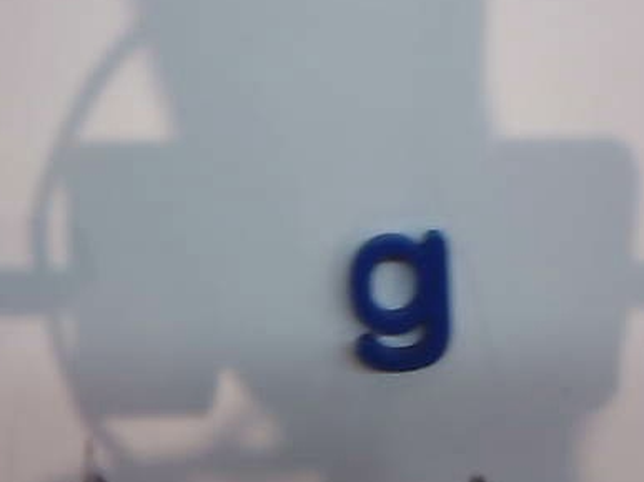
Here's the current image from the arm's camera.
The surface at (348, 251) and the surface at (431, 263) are 1.9 cm apart.
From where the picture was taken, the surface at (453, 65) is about 16.4 cm away.
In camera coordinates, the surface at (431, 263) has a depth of 17.0 cm.
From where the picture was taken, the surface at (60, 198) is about 17.2 cm away.
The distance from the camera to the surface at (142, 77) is 16.5 cm.
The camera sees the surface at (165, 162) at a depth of 17.0 cm.
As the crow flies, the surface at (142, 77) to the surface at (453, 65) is 6.8 cm.
